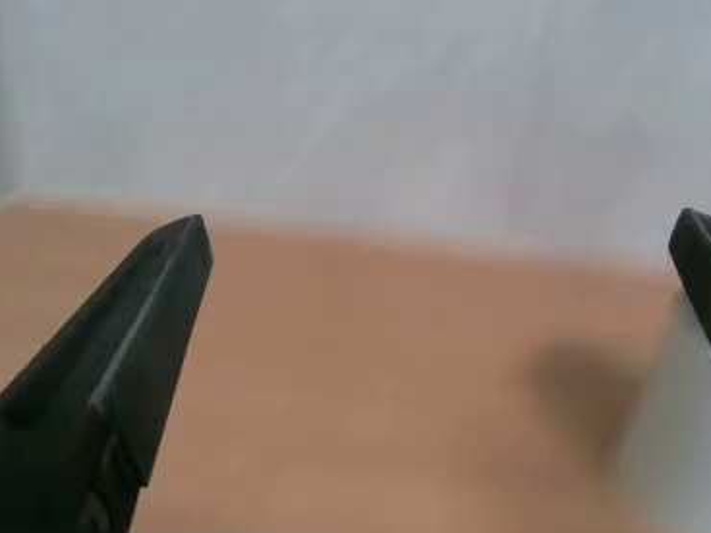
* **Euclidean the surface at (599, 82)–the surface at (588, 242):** 26 cm
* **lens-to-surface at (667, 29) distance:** 84 cm
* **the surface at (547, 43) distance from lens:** 86 cm
